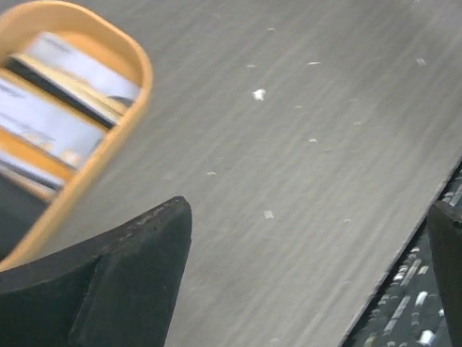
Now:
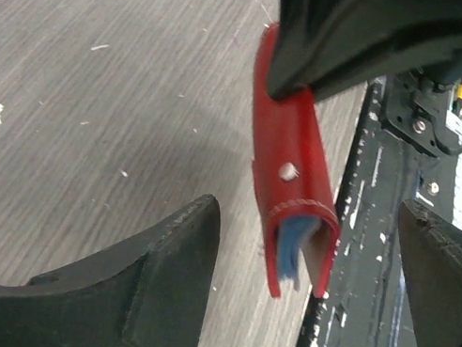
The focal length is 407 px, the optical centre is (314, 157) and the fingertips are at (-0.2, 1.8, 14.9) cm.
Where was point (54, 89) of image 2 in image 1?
[287, 85]
